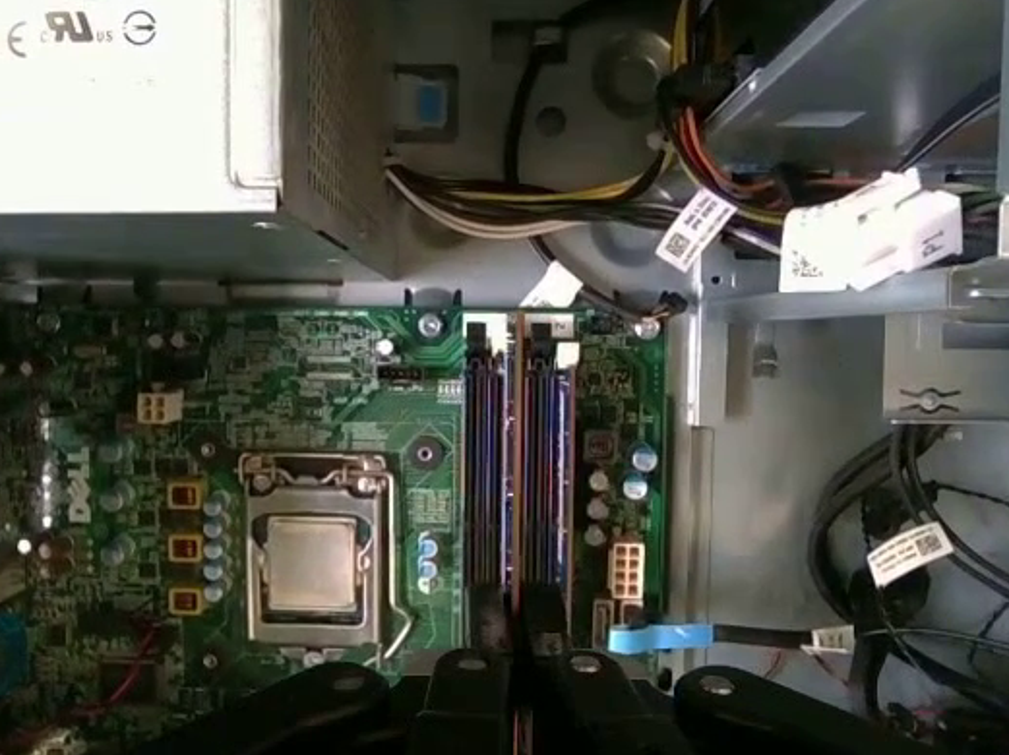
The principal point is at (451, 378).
### Please state where the square silver processor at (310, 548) is relative to the camera as three numbers (x, y, z) in centimetres, using axes x right, y up, z forward.
[-4.8, -5.8, 25.9]

